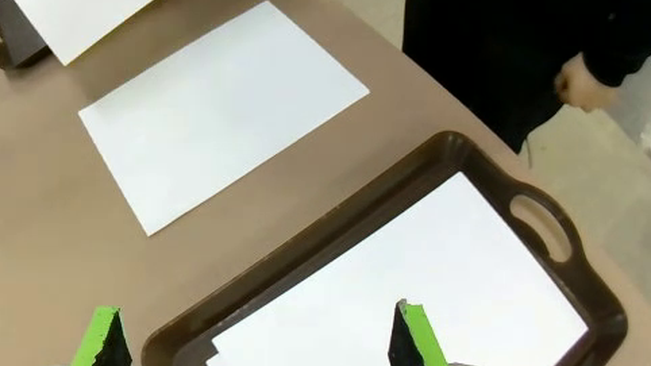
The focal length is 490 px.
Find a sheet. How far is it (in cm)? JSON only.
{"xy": [187, 127], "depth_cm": 55.9}
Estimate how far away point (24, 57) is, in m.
0.659
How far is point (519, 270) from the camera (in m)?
0.417
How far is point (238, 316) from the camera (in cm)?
43.8
